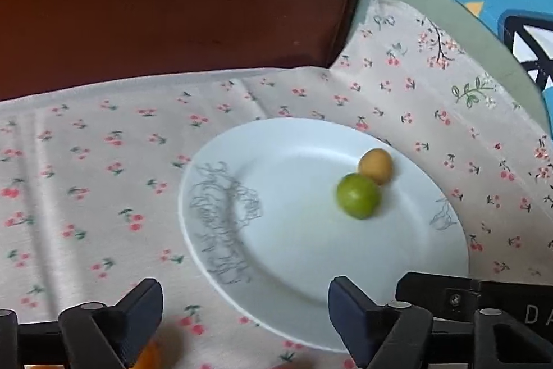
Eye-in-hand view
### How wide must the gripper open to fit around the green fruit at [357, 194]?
1.3 in

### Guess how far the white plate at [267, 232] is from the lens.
10.5 in

